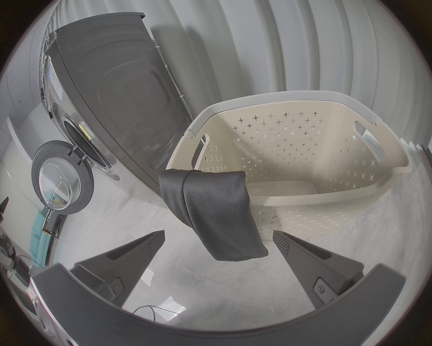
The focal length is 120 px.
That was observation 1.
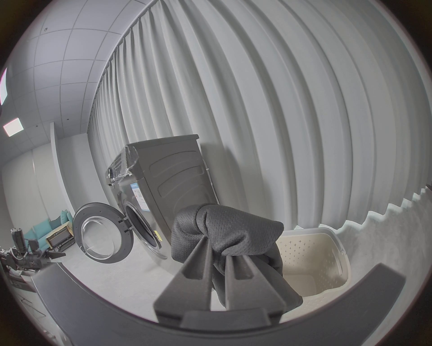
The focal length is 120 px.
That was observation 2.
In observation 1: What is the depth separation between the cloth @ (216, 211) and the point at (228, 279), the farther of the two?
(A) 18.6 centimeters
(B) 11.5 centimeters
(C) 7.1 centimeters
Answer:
A
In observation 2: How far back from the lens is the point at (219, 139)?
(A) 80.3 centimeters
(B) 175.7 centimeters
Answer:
A
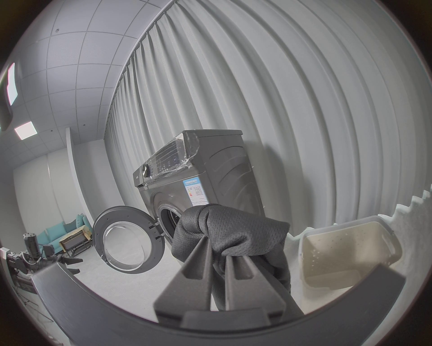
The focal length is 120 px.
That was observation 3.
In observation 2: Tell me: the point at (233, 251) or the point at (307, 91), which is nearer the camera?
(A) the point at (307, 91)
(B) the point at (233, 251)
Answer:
B
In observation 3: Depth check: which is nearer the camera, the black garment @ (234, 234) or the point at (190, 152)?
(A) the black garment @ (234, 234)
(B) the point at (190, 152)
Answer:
A
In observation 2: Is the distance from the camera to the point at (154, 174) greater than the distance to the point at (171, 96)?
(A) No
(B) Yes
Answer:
A
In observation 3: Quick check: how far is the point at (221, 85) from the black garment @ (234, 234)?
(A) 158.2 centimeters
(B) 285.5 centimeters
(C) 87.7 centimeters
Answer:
C
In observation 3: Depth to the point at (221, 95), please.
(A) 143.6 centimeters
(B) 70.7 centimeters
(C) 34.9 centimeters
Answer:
B
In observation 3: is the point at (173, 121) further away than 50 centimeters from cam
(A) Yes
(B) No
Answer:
A
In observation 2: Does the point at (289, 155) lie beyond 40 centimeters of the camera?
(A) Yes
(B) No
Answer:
A
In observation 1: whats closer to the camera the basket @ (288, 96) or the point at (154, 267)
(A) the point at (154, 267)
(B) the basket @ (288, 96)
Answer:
B
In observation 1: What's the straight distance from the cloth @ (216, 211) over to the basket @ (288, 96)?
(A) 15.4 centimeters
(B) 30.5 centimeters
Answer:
B
